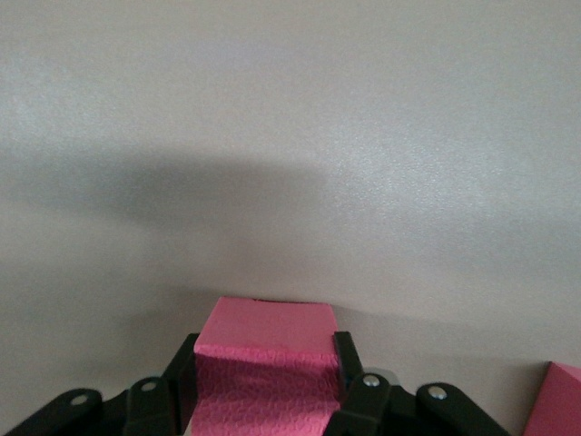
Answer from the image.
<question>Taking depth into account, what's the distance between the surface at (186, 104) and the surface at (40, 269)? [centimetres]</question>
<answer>Straight line: 11.9 centimeters.</answer>
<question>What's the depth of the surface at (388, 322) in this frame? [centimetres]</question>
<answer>The surface at (388, 322) sits about 19.0 centimeters away.</answer>
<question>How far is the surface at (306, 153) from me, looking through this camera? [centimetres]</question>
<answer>Estimated at 18.0 centimeters.</answer>
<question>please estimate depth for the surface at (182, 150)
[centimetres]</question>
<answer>18.1 centimeters from the camera.</answer>
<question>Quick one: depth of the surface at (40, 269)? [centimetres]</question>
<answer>It's about 18.9 centimeters away.</answer>
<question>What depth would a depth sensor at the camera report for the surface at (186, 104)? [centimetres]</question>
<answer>Approximately 17.8 centimeters.</answer>
